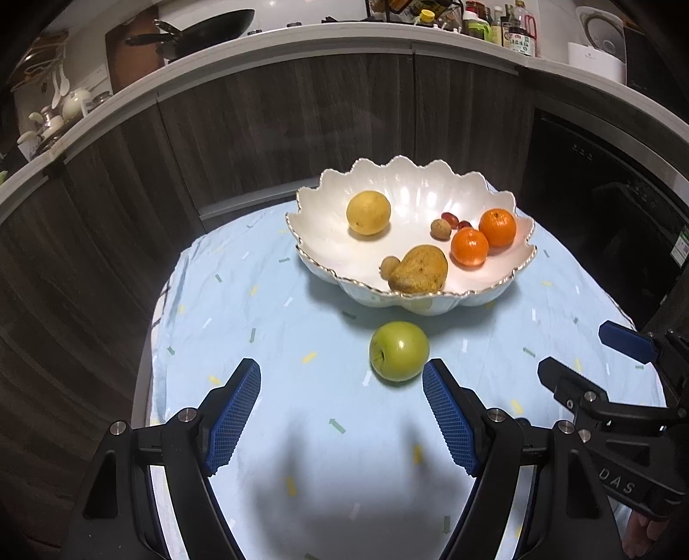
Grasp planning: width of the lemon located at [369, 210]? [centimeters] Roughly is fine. 5 centimeters
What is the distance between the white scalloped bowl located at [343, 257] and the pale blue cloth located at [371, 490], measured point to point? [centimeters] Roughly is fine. 24 centimeters
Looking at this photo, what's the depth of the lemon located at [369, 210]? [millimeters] 298 millimeters
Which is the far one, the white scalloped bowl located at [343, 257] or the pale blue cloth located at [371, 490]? The white scalloped bowl
